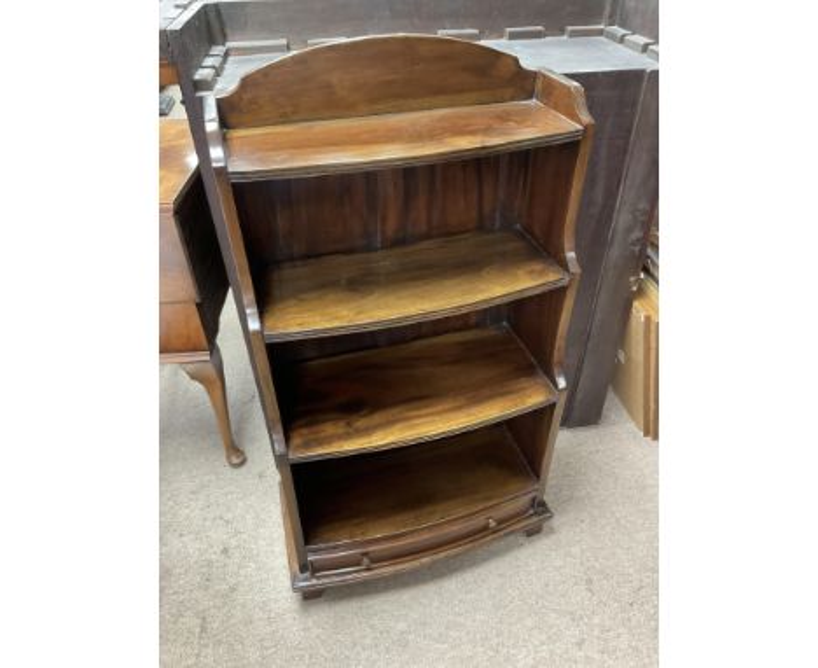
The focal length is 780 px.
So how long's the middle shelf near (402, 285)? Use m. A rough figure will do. Roughly 0.5 m.
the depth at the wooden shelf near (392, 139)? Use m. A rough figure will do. Roughly 1.1 m.
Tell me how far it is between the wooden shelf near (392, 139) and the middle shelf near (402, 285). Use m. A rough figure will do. Roughly 0.3 m.
